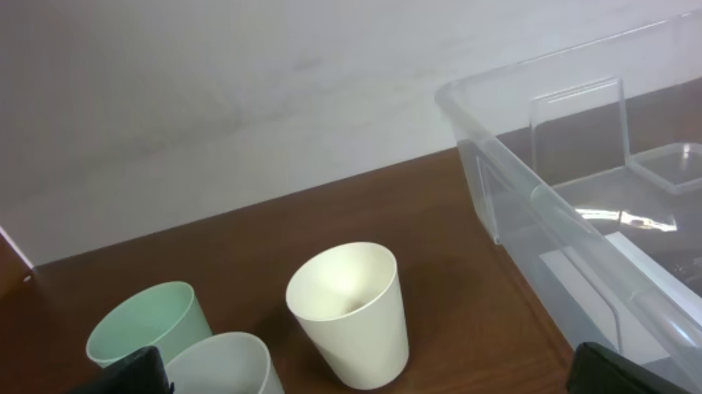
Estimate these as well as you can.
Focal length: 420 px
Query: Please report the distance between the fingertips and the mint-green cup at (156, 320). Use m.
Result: 0.302 m
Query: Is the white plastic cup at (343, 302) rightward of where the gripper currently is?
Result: no
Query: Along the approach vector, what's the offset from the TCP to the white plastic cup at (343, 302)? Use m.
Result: 0.196 m
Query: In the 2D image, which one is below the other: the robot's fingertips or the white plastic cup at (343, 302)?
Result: the robot's fingertips
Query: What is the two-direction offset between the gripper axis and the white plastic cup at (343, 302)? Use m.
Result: left by 0.022 m / down by 0.131 m
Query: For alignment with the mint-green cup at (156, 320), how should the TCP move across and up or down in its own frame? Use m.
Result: left by 0.174 m / down by 0.150 m
